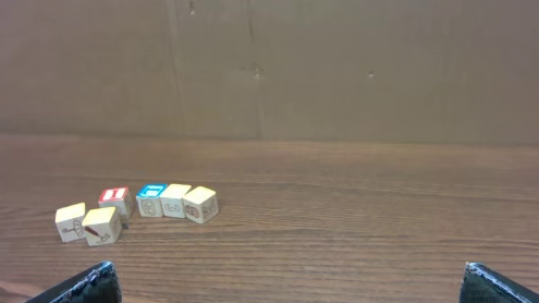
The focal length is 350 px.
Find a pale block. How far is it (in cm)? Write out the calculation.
Location: (69, 214)
Edge pixels: (70, 205), (70, 240)
Apparent size = 240 − 205 = 35 px
Real size ≈ 4.1 cm
Depth = focal length × real size / apparent size = 350 × 4.1 / 35 = 41.0 cm
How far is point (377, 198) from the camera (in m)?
0.46
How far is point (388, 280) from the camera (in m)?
0.33
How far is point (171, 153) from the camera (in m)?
0.62
